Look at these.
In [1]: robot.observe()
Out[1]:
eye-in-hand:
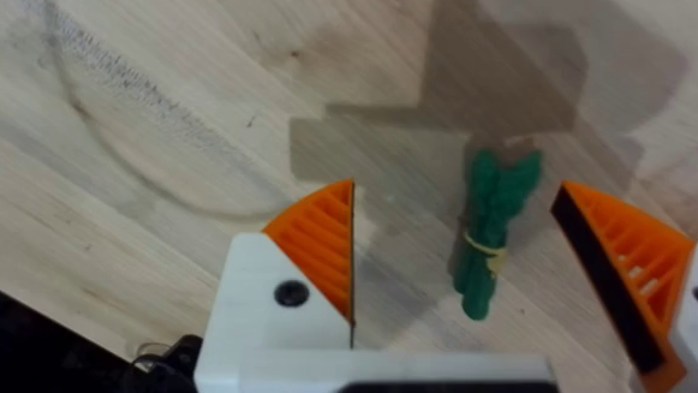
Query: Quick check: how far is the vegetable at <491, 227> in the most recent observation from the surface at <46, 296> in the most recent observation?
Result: around 29.2 cm
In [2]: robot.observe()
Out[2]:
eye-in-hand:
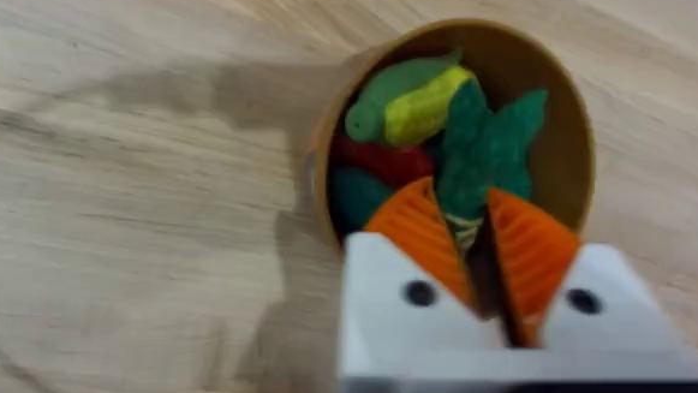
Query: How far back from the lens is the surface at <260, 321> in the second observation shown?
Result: around 26.9 cm
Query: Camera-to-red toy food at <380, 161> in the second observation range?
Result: around 22.8 cm
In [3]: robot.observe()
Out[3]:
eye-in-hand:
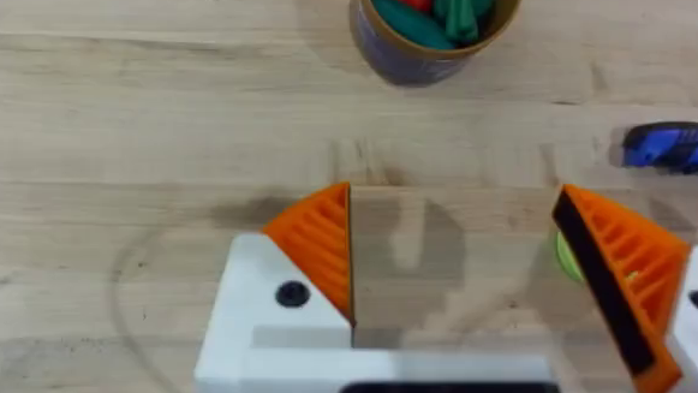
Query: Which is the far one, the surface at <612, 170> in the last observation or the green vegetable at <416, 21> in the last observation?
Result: the surface at <612, 170> in the last observation
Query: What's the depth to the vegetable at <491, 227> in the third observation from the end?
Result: around 23.5 cm
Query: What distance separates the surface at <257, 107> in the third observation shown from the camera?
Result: around 42.7 cm
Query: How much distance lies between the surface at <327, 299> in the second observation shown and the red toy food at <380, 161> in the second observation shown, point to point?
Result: around 10.4 cm
